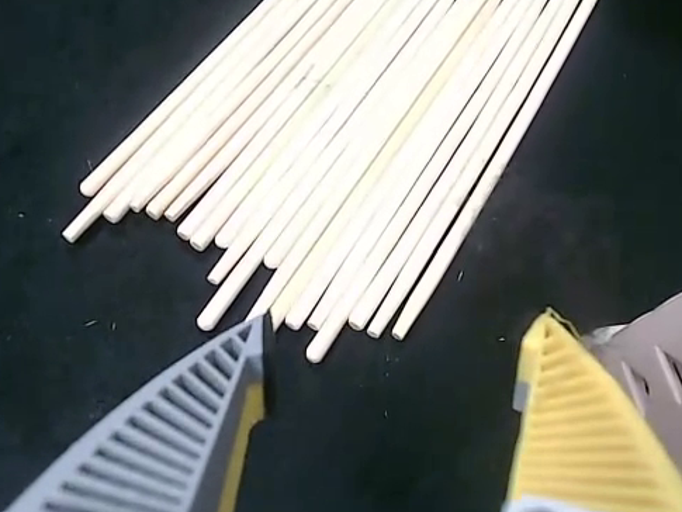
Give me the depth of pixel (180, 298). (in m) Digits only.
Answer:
0.198
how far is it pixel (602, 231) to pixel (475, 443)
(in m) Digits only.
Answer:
0.090
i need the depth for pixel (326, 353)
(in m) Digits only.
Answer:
0.199
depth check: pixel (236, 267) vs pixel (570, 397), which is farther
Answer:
pixel (236, 267)
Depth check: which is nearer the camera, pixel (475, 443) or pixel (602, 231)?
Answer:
pixel (475, 443)
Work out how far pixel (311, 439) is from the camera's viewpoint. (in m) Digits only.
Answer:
0.189
